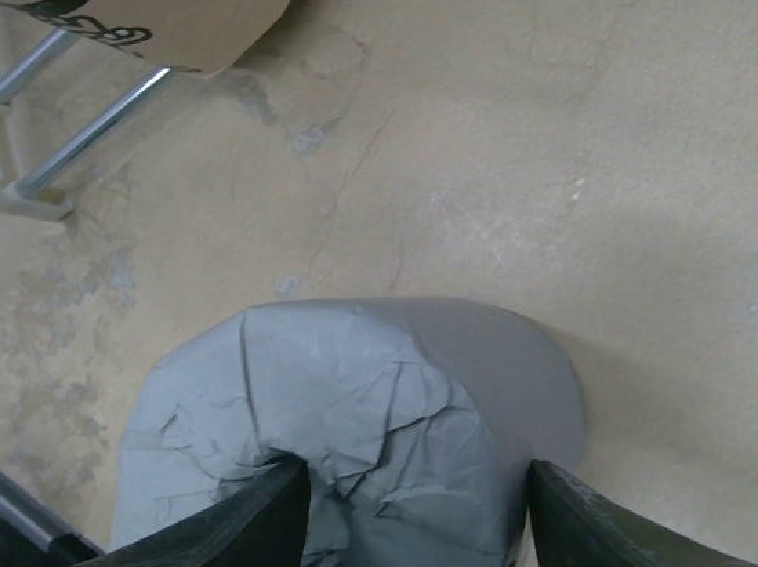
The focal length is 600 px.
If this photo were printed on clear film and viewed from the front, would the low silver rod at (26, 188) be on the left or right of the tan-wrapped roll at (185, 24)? left
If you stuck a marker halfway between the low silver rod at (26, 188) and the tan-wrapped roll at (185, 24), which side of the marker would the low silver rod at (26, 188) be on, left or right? left
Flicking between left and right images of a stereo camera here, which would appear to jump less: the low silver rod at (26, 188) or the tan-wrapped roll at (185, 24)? the low silver rod
